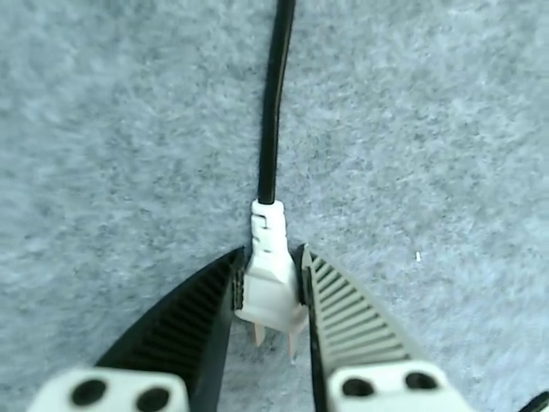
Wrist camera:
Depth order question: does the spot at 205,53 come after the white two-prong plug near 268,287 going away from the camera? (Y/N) N
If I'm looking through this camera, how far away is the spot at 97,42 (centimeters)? about 8.2 cm
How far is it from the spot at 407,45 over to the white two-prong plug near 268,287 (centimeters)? about 7.8 cm
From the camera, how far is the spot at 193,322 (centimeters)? about 9.4 cm
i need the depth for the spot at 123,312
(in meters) about 0.125 m
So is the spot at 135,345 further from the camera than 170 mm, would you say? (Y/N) N
